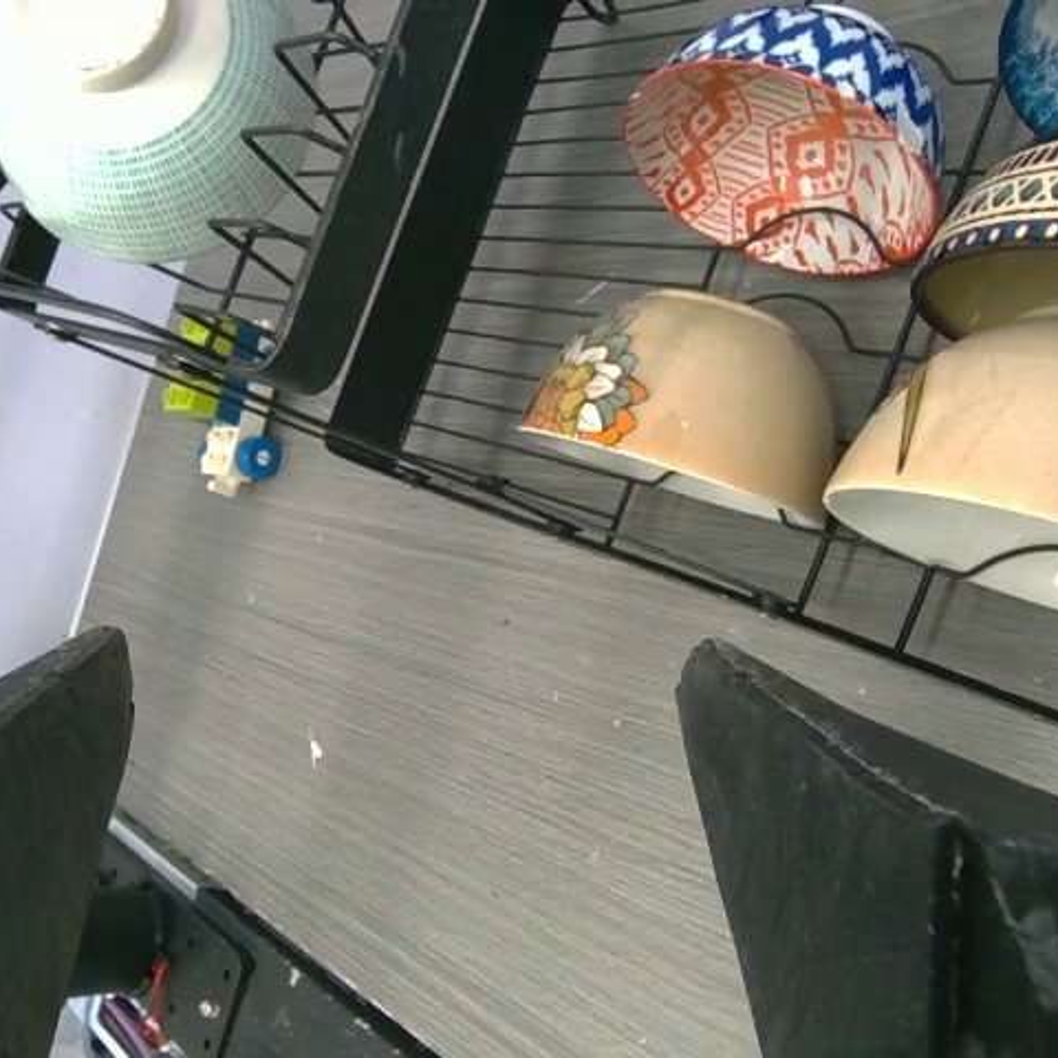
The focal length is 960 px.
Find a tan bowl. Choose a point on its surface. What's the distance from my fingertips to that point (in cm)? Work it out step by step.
Where the fingertips would meet: at (403, 657), depth ≈ 14.9 cm
Tan bowl: at (684, 395), depth ≈ 29.6 cm
Ahead = object depth − fingertip depth = 29.6 − 14.9 = 14.7 cm
Right of the fingertips ≈ 8.4 cm
Down from the fingertips ≈ -6.3 cm
Distance = √(ahead² + right² + down²) = √(14.7² + 8.4² + (-6.3)²) = 18.1 cm
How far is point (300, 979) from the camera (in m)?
0.51
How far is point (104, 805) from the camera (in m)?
0.14
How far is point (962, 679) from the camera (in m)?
0.32
